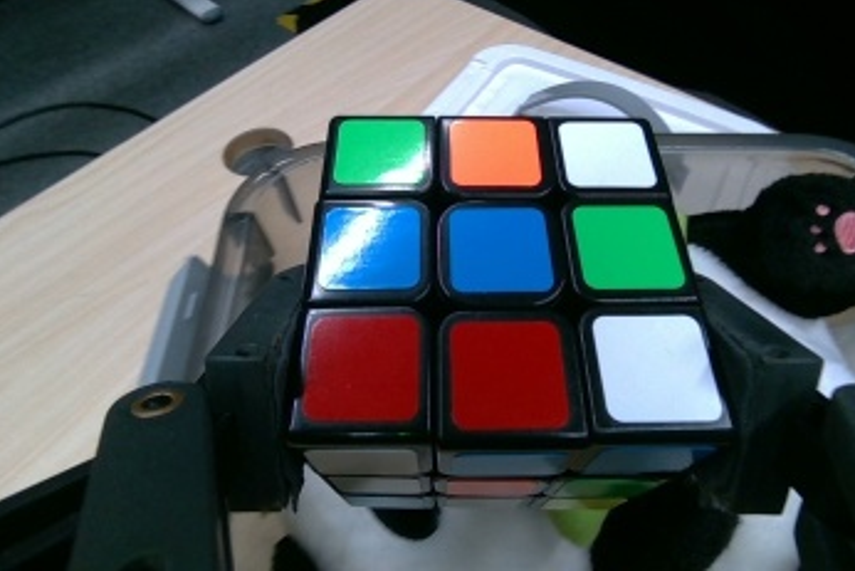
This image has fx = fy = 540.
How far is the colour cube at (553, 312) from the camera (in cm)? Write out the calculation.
Actual span ≈ 5.9 cm
Opposite edges: (301, 309), (702, 314)
Span in pixels = √((702 − 301)² + (314 − 309)²) = 401 px
Distance from the camera = focal length × actual span / span in pixels = 540 × 5.9 / 401 = 7.9 cm
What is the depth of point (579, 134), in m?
0.096
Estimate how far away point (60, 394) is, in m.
0.276
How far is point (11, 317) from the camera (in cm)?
30.4
